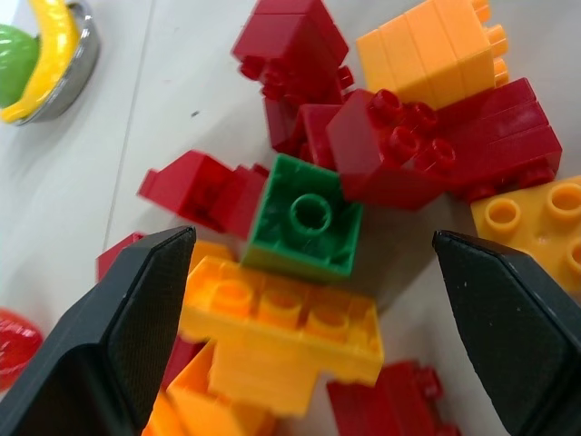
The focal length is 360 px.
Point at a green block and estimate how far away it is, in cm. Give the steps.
Location: (305, 232)
Endpoints: (293, 275), (326, 170)
Size in the image = sqrt((326 - 293)^2 + (275 - 170)^2) = 110 px
Real size ≈ 3.3 cm
Depth = focal length * real size / size in the image = 360 * 3.3 / 110 = 10.8 cm
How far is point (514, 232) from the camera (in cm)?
9.9
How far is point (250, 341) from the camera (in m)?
0.100
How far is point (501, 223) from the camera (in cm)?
10.1
